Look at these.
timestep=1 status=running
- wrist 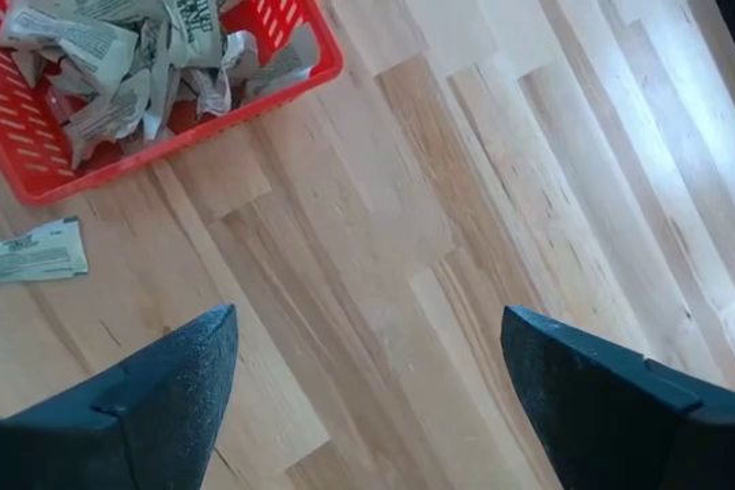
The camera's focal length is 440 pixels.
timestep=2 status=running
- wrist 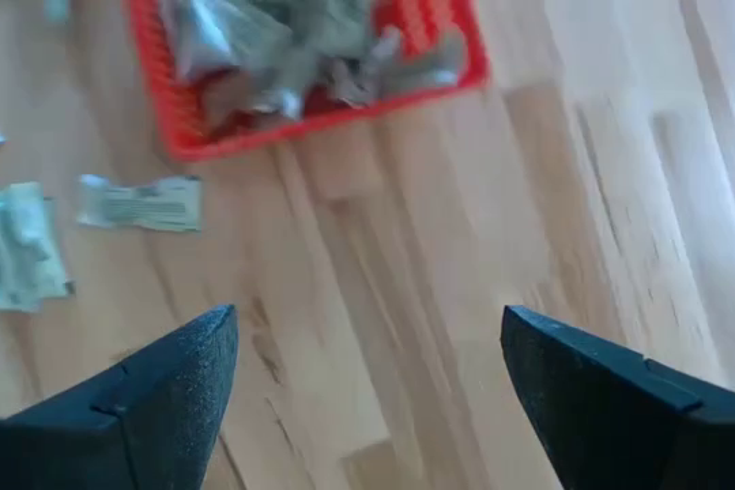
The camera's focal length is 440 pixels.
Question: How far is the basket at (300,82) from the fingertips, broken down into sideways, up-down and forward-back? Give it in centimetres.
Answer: Looks like 2.7 cm left, 5.5 cm up and 14.0 cm forward.

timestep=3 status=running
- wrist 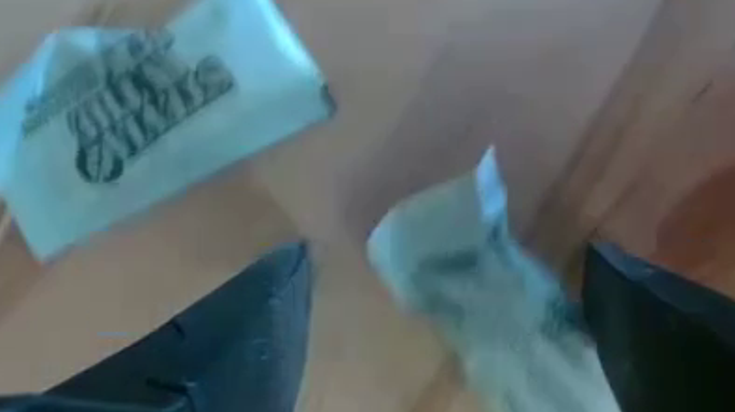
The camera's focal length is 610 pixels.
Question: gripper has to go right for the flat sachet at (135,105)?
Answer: No.

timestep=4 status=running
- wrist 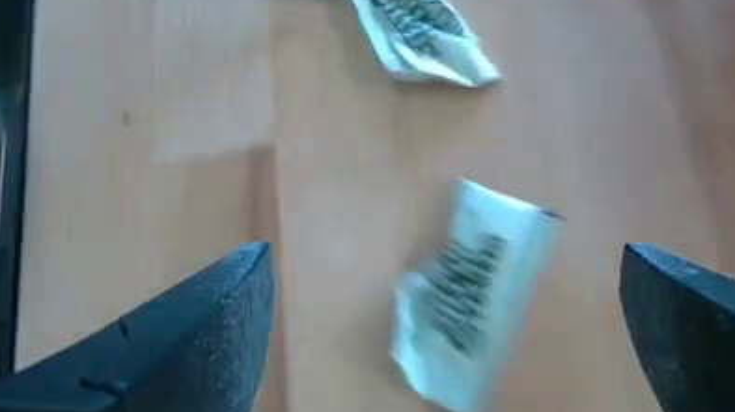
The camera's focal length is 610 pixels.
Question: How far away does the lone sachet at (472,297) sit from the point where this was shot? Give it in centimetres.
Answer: 16.5 cm, roughly.

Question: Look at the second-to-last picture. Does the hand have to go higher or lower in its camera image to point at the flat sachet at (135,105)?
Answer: Camera frame says up.

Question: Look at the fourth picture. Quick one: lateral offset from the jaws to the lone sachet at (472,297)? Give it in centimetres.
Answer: Maybe 1.0 cm right.

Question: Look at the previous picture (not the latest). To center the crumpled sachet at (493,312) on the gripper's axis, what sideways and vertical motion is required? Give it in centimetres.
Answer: About 0.6 cm right and 0.6 cm down.

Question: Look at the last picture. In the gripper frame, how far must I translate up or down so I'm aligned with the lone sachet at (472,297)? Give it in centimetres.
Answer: The lone sachet at (472,297) is 3.6 cm down.

